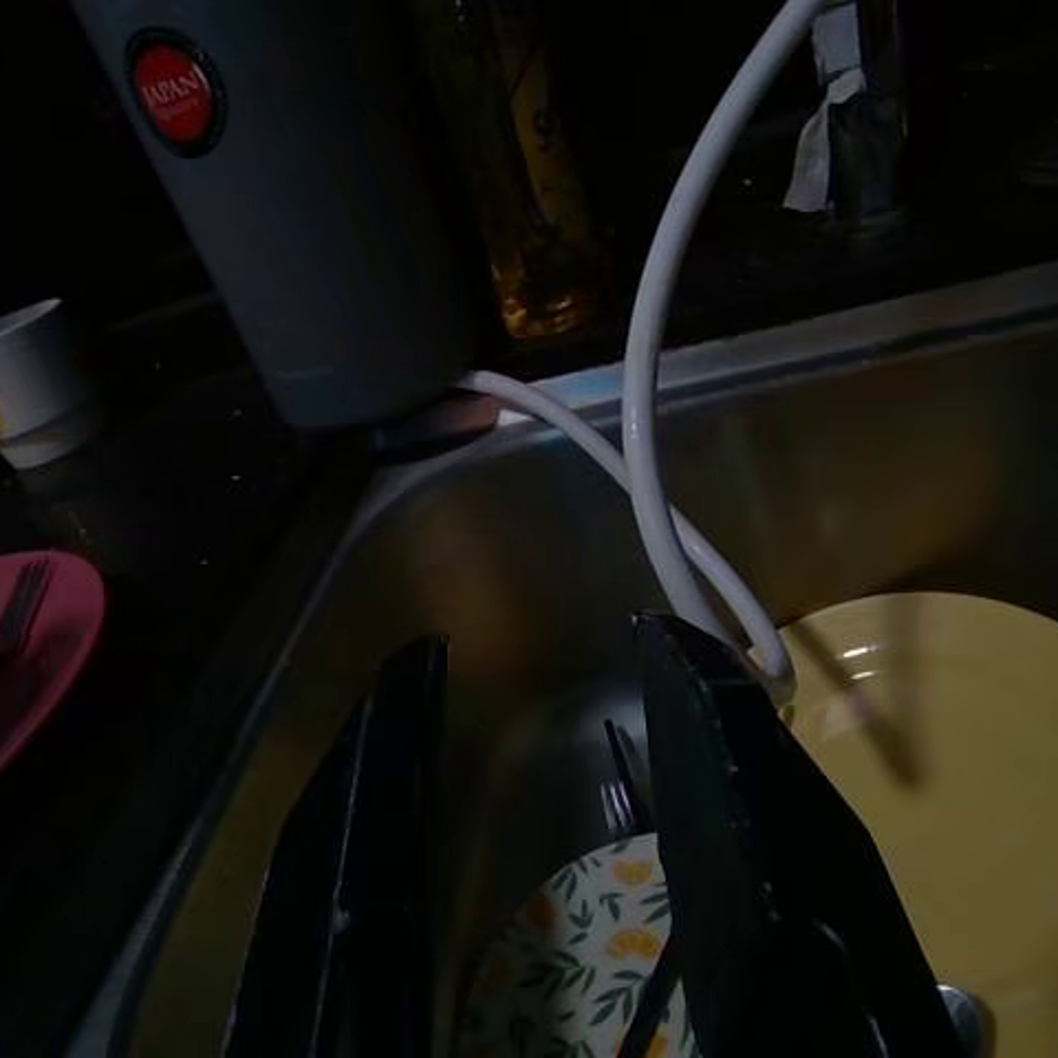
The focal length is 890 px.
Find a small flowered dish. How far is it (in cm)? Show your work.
Pixel: (571, 979)
Opposite edges: (509, 926), (642, 984)
Apparent span = sqrt((642 - 509)**2 + (984 - 926)**2) = 145 px
True span ~ 6.3 cm
Depth = focal length * true span / apparent span = 890 * 6.3 / 145 = 38.7 cm
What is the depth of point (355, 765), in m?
0.082
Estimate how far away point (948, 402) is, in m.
0.357
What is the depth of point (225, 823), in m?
0.274
